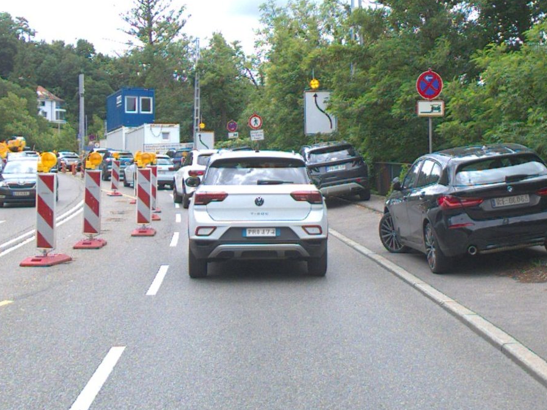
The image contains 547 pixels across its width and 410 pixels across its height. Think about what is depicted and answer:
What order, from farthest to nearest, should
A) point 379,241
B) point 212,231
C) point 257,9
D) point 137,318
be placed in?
point 257,9 > point 379,241 > point 212,231 > point 137,318

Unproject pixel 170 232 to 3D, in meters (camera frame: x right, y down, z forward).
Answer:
(-2.08, 0.52, 20.16)

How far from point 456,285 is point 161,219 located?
44.0 ft

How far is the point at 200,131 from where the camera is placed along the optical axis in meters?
70.6

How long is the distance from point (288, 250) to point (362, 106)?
16.5 metres

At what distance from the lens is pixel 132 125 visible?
2943 inches

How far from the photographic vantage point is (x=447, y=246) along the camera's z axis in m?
11.9

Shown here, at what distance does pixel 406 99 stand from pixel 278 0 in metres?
26.9

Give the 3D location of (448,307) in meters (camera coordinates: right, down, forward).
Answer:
(1.74, 0.97, 9.83)

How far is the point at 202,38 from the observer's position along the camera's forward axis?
6655cm

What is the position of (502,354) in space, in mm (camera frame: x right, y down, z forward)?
(1742, 1084, 7509)

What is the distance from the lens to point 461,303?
31.7 feet

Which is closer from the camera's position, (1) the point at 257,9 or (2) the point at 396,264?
(2) the point at 396,264

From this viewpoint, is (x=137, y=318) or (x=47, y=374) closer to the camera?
(x=47, y=374)

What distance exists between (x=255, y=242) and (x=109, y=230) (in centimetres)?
975

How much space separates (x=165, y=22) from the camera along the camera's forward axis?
76692 mm

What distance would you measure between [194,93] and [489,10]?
146 feet

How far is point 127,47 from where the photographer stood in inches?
2976

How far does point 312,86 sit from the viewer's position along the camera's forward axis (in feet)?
141

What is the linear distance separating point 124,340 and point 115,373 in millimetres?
1205

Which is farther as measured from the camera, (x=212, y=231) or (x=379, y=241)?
(x=379, y=241)

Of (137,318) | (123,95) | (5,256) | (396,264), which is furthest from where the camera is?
(123,95)

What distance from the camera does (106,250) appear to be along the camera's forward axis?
1657 centimetres
